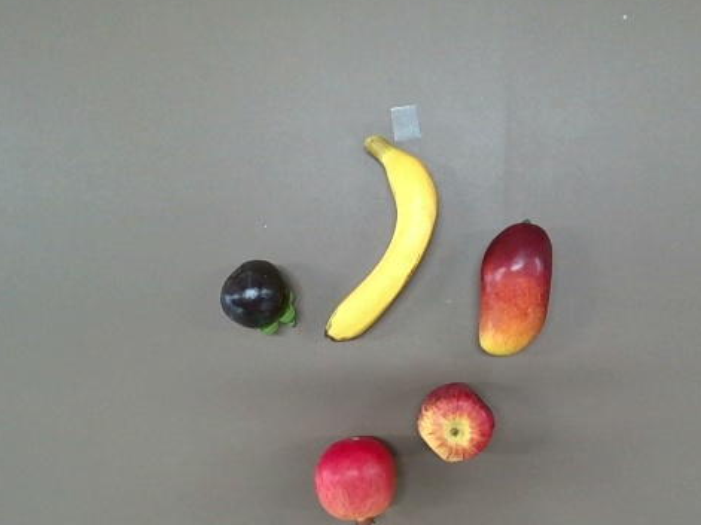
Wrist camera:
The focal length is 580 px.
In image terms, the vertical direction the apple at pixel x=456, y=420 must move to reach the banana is up.
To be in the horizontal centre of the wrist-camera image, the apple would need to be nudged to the left.
